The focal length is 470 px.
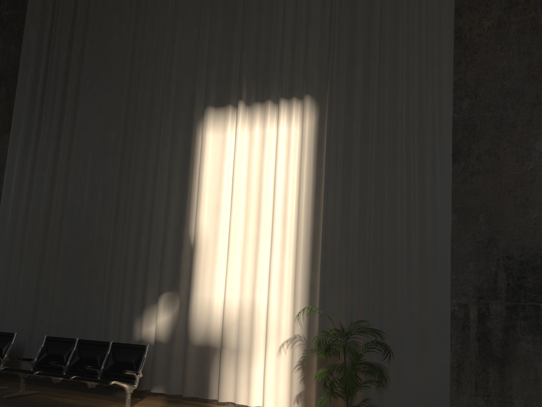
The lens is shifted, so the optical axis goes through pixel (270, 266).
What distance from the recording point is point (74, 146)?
811 cm

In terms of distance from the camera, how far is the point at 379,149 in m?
6.10

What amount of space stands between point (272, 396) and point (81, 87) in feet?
20.6

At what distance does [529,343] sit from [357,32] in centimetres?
463

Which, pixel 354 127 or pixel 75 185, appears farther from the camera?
pixel 75 185

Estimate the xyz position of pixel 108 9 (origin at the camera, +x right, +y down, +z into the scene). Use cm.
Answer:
(-285, -452, 818)

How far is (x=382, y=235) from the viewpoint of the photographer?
598 centimetres

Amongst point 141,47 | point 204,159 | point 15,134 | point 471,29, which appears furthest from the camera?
point 15,134

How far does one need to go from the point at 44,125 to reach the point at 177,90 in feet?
9.15

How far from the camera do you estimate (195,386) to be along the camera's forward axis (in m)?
6.69

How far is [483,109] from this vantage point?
590 centimetres

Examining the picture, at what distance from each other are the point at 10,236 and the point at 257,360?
5199 mm

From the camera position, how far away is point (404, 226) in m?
5.91

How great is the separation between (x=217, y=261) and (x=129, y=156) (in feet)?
8.02

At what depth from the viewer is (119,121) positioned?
308 inches

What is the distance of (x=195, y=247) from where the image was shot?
690 centimetres

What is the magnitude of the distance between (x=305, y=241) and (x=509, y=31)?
3.71 metres

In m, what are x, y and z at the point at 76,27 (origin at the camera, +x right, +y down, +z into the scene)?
(-3.54, -4.35, 8.46)

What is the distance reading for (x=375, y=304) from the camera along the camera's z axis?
590 centimetres

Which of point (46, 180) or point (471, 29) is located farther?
point (46, 180)

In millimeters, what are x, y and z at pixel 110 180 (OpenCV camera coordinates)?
(-2659, -1413, 7698)

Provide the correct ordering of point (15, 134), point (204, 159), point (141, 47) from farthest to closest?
1. point (15, 134)
2. point (141, 47)
3. point (204, 159)

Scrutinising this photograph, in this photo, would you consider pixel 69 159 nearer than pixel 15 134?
Yes
